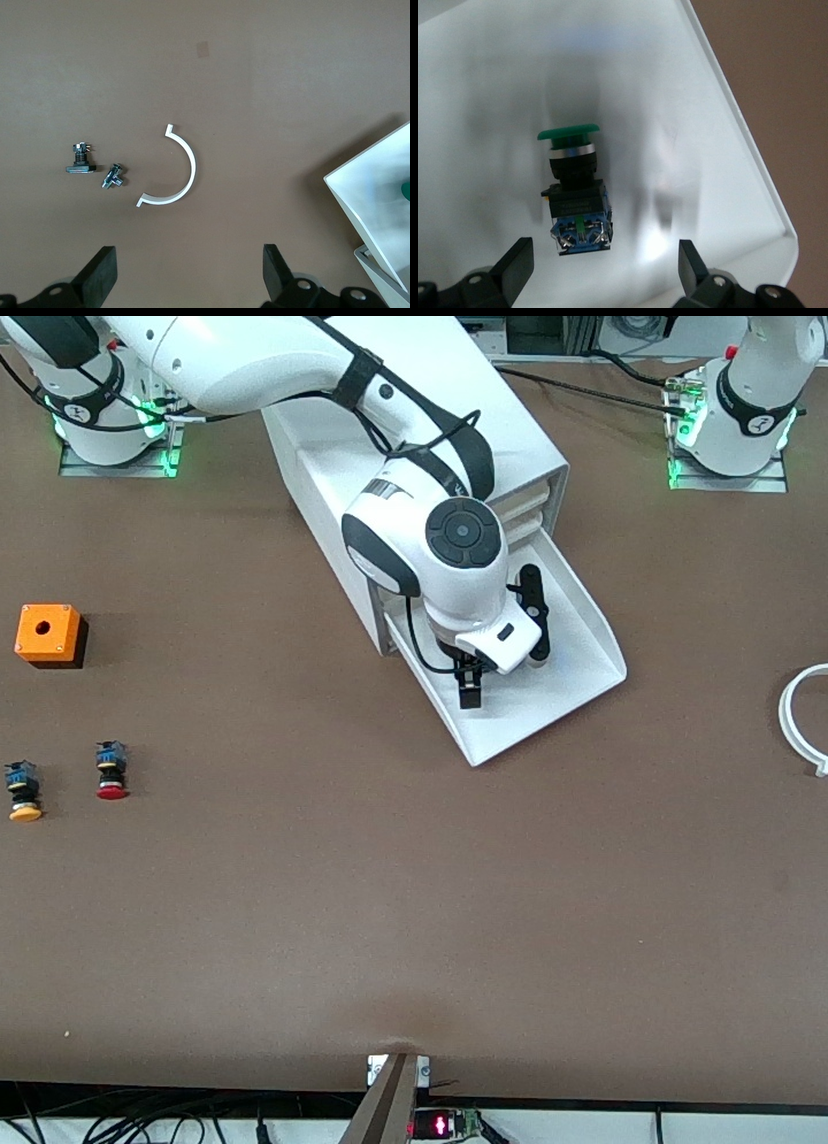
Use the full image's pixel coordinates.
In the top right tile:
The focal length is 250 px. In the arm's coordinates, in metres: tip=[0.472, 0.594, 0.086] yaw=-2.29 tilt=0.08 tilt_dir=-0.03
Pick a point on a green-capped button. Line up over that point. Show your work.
Green-capped button: at (573, 192)
Where the gripper would land: (608, 245)
Gap right in the picture ≈ -0.021 m
Gap up in the picture ≈ 0.038 m
Picture right, in the arm's axes = (cos(yaw), sin(yaw)) = (cos(-2.29), sin(-2.29)) = (-0.659, -0.752)
Picture up, in the arm's axes = (-sin(yaw), cos(yaw)) = (0.752, -0.659)
Move = gap right × picture right + gap up × picture up = -0.021 × (-0.659, -0.752) + 0.038 × (0.752, -0.659) = (0.042, -0.009) m
Goal = tip + move = (0.472, 0.594) + (0.042, -0.009) = (0.514, 0.585) m
Length of the move = √(0.042² + (-0.009)²) = 0.043 m
Lined up to begin with (within 0.02 m)? 0.043 ≥ 0.02, so no
